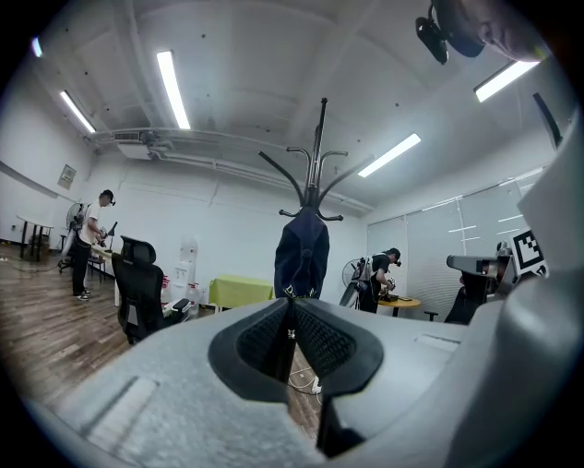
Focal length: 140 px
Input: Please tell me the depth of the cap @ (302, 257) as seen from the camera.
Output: about 274 mm
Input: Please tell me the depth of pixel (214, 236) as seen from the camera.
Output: about 2569 mm
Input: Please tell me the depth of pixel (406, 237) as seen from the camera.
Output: about 2401 mm
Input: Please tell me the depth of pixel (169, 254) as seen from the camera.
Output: about 2188 mm
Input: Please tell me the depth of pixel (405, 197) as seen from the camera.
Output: about 2555 mm
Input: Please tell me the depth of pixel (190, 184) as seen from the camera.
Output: about 2539 mm
